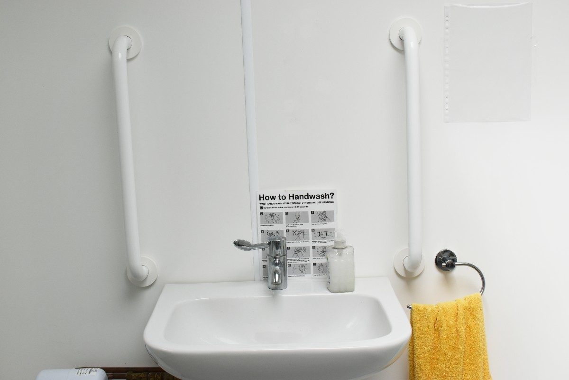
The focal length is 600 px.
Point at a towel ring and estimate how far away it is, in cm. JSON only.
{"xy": [450, 264], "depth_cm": 156.2}
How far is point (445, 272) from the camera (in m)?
1.596
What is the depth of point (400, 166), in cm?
155.3
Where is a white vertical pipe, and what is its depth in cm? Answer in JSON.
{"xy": [127, 159], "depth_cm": 148.3}
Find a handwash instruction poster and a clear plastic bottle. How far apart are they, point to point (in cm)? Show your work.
Handwash instruction poster: at (298, 227), depth ≈ 157.8 cm
Clear plastic bottle: at (340, 265), depth ≈ 149.4 cm
Gap across the image ≈ 13.3 cm
Depth gap = 157.8 - 149.4 = 8.4 cm
Distance = sqrt(gap across the image^2 + depth gap^2) = sqrt(13.3^2 + 8.4^2) = 15.7 cm
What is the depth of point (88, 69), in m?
1.540
